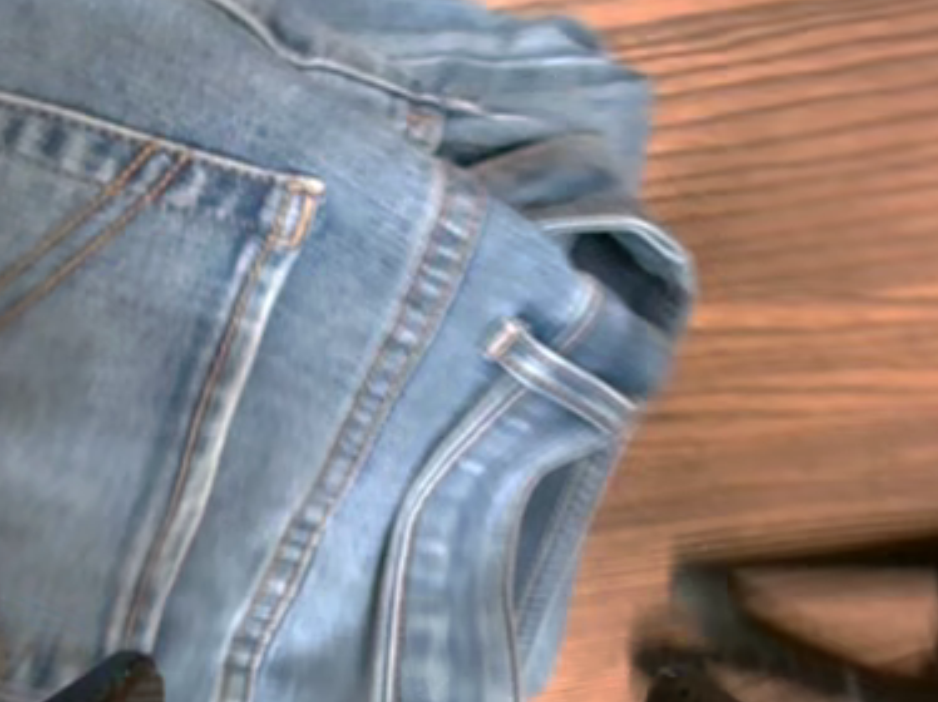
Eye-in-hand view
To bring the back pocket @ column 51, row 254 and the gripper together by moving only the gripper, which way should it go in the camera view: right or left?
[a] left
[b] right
a
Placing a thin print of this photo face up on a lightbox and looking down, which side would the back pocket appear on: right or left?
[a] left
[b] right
a
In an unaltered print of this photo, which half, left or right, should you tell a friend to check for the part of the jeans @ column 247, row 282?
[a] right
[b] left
b
